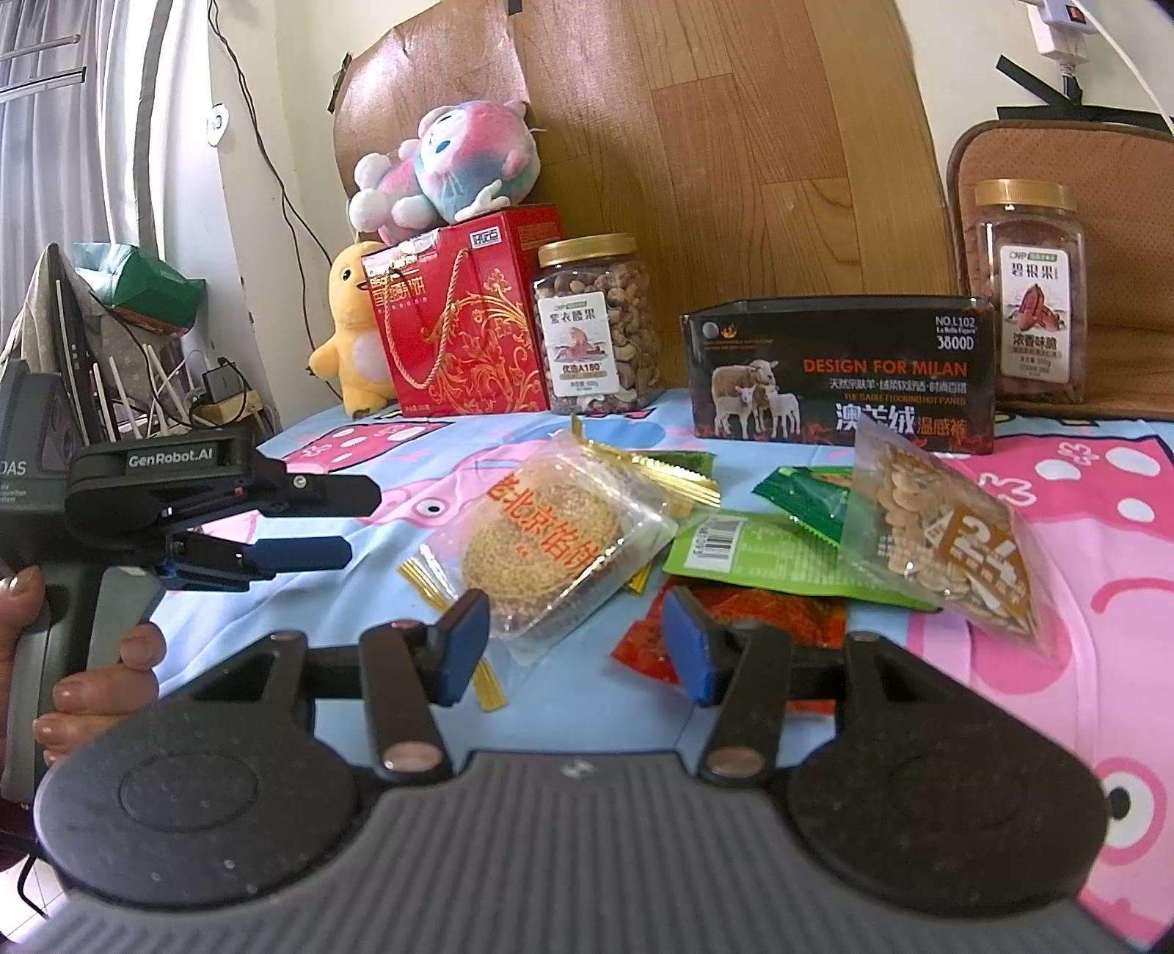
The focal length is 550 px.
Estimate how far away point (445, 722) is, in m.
0.173
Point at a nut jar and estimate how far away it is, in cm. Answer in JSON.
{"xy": [593, 303], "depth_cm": 45.6}
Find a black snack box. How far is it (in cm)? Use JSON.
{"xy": [792, 369], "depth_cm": 31.9}
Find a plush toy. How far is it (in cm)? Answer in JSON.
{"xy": [470, 164], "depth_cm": 48.3}
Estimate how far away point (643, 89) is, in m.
0.473
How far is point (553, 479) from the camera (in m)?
0.231
